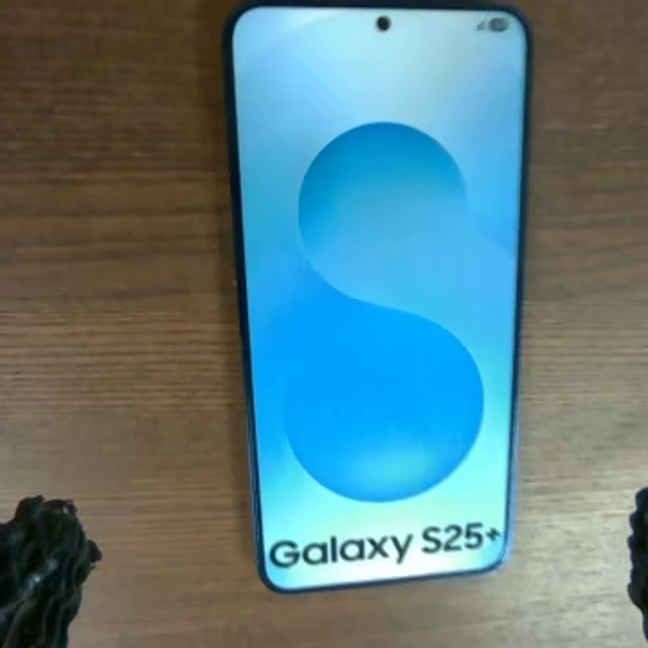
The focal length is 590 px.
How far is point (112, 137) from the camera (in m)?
0.144
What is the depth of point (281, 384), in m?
0.156
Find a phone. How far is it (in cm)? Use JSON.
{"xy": [380, 92], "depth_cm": 14.3}
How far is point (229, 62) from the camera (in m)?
0.137
